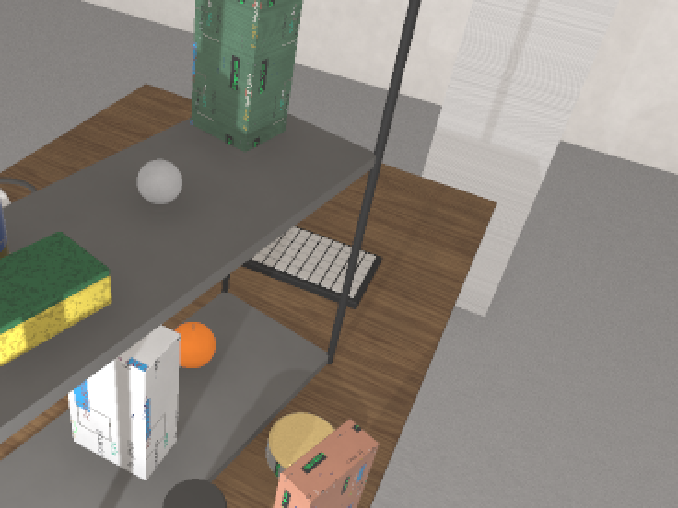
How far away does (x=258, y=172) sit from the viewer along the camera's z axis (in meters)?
0.673

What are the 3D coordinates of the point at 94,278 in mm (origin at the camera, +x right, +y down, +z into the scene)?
(-172, 18, 469)

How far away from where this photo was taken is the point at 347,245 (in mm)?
1128

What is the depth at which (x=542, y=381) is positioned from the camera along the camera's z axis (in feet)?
6.081

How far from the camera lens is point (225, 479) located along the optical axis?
77.2 centimetres

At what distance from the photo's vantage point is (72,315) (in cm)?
46.9

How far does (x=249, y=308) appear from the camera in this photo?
97.4 centimetres

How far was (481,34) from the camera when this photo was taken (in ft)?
5.195

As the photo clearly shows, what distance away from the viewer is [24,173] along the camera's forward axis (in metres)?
1.155

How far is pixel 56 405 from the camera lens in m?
0.804

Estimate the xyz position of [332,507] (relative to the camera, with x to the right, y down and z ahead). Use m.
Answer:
(-0.007, 0.232, 0.630)
